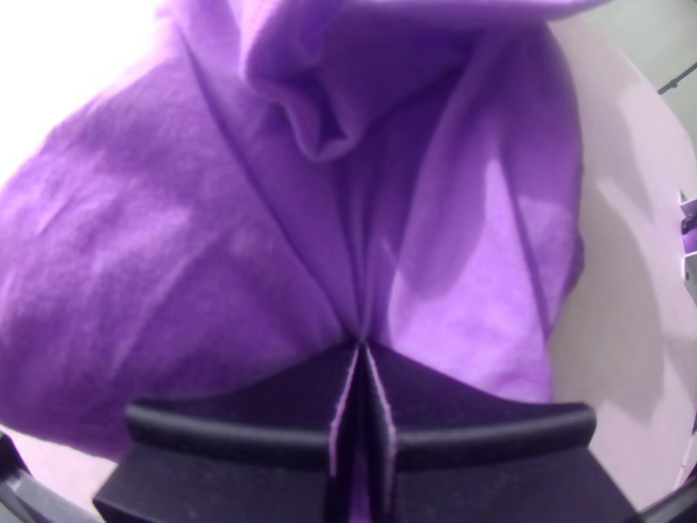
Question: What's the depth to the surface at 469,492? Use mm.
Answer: 33

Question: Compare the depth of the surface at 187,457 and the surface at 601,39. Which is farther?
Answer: surface at 601,39

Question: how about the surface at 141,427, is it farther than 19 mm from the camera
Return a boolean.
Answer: true

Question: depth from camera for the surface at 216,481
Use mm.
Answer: 35

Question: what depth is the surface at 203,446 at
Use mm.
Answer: 38

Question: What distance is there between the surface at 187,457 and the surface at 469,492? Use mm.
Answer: 39

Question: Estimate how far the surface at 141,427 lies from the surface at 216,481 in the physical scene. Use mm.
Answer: 14

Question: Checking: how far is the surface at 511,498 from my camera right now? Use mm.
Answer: 31

